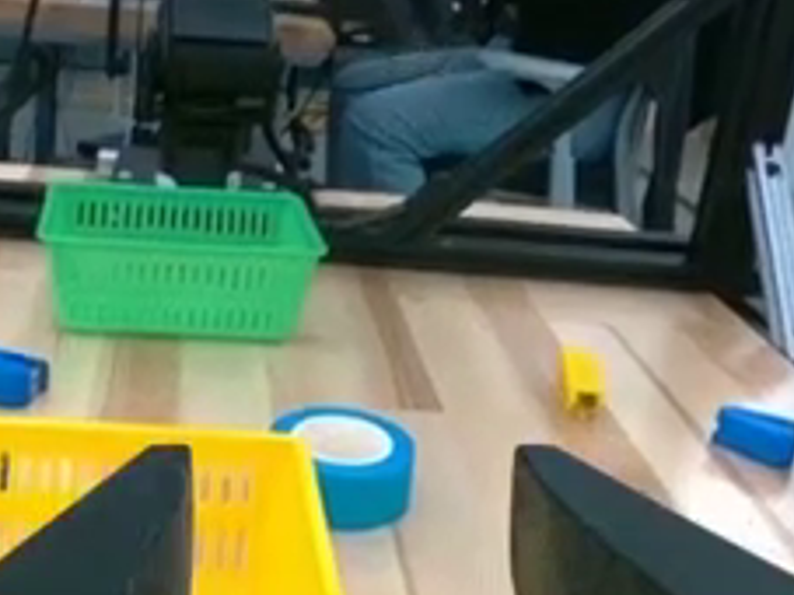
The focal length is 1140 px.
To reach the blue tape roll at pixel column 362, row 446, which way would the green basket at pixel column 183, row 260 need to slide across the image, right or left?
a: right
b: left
a
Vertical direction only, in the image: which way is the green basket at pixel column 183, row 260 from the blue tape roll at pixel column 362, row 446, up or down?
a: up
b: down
a
